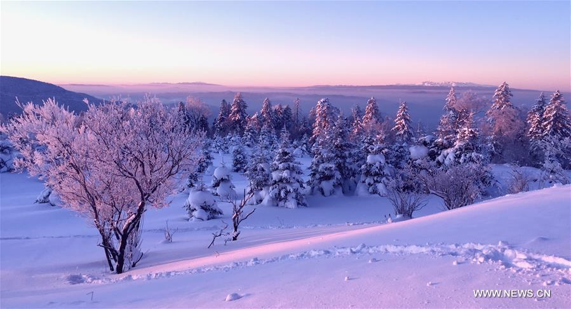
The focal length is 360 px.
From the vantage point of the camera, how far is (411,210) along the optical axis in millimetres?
18922

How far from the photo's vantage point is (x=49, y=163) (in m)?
11.5

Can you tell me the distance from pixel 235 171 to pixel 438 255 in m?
43.2

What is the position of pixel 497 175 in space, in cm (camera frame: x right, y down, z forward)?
(1999, 194, 3428)

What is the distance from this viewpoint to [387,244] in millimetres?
7246

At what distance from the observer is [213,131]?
76562 mm

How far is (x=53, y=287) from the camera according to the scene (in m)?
9.27

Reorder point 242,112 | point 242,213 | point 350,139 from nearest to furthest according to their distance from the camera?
1. point 242,213
2. point 350,139
3. point 242,112

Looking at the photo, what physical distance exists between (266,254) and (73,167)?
6.94 meters

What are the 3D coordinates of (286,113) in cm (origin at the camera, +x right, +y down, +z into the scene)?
(13, -835, 7412)

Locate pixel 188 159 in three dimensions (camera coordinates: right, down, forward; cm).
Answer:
(-324, 18, 1223)

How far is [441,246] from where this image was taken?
21.9ft

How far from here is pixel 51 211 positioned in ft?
92.3

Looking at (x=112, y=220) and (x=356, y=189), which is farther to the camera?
(x=356, y=189)

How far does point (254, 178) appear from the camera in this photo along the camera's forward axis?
28.8 meters

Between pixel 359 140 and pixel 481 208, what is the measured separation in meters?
30.9

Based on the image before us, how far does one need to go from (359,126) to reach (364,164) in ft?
82.9

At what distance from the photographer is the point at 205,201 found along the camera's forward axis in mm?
25062

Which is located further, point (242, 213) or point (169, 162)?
point (242, 213)

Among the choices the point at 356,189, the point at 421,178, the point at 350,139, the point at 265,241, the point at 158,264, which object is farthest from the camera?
the point at 350,139

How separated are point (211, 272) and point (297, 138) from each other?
211ft

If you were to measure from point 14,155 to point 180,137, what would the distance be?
40234mm

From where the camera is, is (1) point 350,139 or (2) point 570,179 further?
(1) point 350,139
